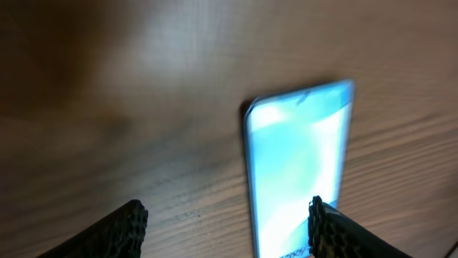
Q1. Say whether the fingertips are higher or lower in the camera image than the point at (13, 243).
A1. higher

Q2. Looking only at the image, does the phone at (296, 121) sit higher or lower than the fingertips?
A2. higher

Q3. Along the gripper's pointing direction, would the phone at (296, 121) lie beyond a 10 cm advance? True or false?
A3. false

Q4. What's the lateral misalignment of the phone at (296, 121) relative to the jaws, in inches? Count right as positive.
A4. +1.7

